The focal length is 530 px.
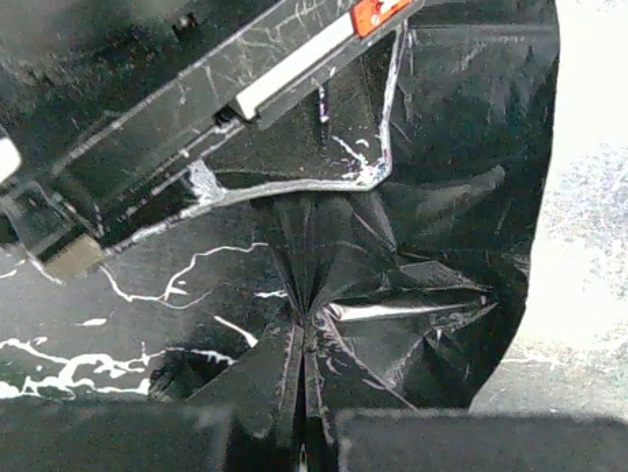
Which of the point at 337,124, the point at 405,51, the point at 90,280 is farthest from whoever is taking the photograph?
the point at 90,280

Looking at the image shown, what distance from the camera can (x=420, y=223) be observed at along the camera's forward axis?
210 millimetres

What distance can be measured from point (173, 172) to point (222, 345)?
151 millimetres

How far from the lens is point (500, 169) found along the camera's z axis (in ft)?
0.70

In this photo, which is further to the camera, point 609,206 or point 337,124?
point 609,206

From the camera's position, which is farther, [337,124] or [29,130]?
[337,124]

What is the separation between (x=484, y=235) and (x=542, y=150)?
1.69 inches

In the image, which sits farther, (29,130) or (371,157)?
(371,157)

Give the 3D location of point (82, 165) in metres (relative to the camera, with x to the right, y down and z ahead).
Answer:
(-0.038, -0.011, 0.086)

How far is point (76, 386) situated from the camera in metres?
0.25

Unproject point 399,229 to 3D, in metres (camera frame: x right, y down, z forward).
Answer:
(0.033, -0.002, 0.208)

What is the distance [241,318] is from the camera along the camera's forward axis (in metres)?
0.24

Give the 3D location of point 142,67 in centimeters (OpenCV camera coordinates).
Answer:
(-2.9, -2.9, 9.0)

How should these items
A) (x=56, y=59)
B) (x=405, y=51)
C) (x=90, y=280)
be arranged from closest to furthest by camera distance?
(x=56, y=59) → (x=405, y=51) → (x=90, y=280)

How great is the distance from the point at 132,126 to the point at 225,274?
0.15 m

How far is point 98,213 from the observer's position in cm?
9.4

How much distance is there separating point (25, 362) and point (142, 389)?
5.7 centimetres

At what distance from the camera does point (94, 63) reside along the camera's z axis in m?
0.09

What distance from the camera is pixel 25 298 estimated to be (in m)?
0.24

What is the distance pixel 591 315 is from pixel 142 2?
23.0 cm

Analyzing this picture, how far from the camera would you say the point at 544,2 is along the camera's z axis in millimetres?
207

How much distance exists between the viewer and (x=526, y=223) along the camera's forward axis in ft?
0.71

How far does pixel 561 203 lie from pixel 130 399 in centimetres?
21.7
